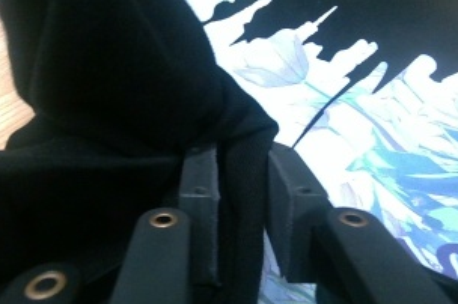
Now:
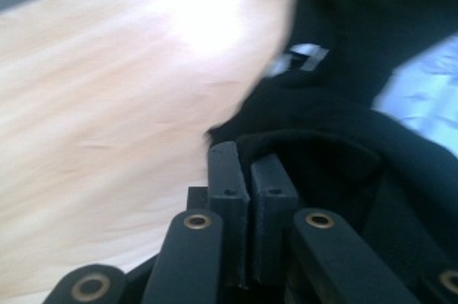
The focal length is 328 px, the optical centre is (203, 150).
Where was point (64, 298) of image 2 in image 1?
on the gripper
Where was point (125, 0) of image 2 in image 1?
out of view
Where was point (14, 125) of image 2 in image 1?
out of view
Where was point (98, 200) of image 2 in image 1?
out of view
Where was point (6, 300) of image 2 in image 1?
out of view
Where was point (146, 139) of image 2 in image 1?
out of view
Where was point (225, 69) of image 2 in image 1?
out of view
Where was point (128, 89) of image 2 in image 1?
out of view
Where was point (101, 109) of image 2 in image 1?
out of view
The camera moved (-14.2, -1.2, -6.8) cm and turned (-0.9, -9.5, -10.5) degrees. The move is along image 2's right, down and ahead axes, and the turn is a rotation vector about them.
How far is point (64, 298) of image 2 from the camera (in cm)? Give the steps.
Match in image 1: it moves with the camera, so can't triangulate
Estimated depth ≈ 5.4 cm
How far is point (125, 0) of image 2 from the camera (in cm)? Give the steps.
Match in image 1: out of view, so can't triangulate
Estimated depth ≈ 29.3 cm
